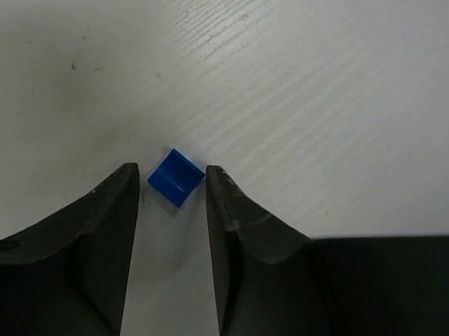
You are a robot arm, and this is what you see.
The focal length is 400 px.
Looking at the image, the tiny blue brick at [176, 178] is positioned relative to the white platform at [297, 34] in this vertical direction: down.
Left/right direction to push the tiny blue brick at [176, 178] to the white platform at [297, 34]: right.
